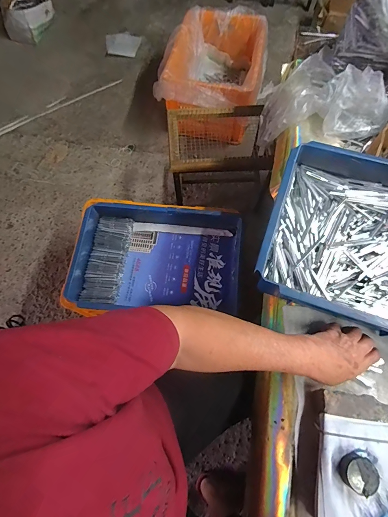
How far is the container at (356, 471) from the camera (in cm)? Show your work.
Edges: (346, 454), (374, 494)
Actual span ≈ 6.0 cm
Span in the image = √((374 - 346)² + (494 - 454)²) = 49 px
Focal length ≈ 290 px
Distance from the camera = focal length × actual span / span in the image = 290 × 6.0 / 49 = 35.5 cm
